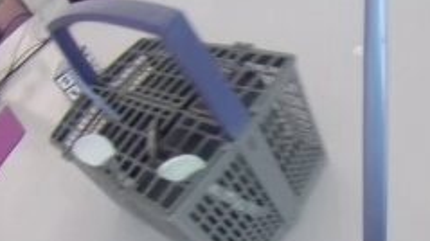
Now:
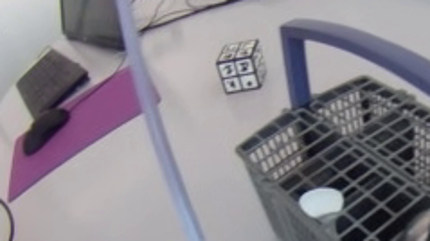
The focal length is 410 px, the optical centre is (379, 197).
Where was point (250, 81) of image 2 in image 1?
hidden
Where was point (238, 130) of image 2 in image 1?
hidden
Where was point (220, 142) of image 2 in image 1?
hidden
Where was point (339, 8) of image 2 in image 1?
out of view
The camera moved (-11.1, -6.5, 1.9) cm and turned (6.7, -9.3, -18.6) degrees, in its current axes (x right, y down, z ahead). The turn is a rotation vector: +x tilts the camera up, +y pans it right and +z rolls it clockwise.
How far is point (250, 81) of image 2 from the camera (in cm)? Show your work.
In image 1: hidden, so can't triangulate
Estimated depth ≈ 60.2 cm
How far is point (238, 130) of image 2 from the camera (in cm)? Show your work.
In image 1: hidden, so can't triangulate
Estimated depth ≈ 54.5 cm
